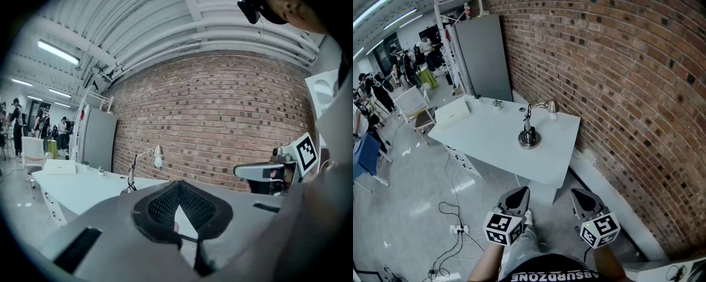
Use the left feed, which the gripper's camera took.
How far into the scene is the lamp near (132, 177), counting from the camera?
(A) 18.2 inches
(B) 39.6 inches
A
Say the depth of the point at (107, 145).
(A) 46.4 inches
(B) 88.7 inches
A
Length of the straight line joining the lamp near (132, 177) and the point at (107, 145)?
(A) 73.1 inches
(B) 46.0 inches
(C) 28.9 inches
B
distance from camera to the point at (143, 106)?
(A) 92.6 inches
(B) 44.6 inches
B
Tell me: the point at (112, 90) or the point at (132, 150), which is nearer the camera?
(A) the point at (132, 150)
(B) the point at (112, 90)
A
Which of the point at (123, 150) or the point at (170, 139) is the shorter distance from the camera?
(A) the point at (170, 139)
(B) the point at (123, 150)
A
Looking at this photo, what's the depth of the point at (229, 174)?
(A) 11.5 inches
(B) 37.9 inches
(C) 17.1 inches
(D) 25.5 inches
D
